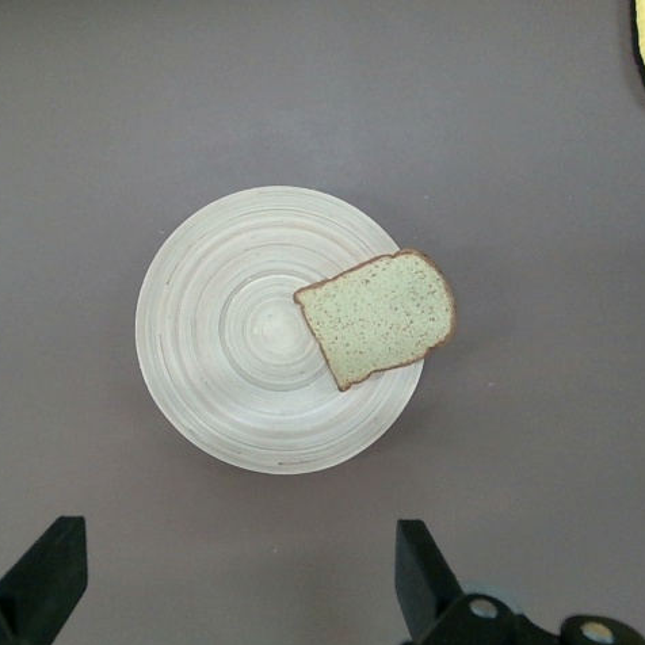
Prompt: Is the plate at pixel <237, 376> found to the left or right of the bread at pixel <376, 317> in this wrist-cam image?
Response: left

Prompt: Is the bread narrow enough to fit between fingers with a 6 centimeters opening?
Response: no

